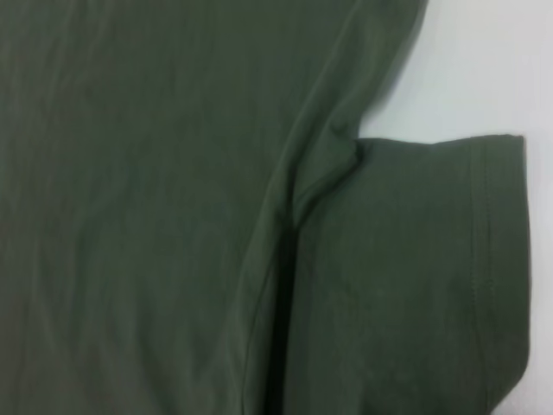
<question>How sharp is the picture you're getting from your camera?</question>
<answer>Rather soft and blurry.</answer>
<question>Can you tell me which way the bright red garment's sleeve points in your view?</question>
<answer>The garment is dark green, not red; its sleeve points right.</answer>
<question>Estimate how far from the lens pixel <71, 145> is. Use metres. Just the number.</question>
<answer>0.349</answer>
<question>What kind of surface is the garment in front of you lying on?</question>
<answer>It is lying on a plain white surface.</answer>
<question>Give me the depth of the sleeve at pixel <415, 277>. Use metres. Just the number.</question>
<answer>0.215</answer>
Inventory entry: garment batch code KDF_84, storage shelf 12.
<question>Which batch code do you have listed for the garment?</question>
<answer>The garment's batch code is listed as KDF_84.</answer>
<question>Along the viewing direction, how far away is pixel <456, 152>? Use metres. Just the number.</question>
<answer>0.222</answer>
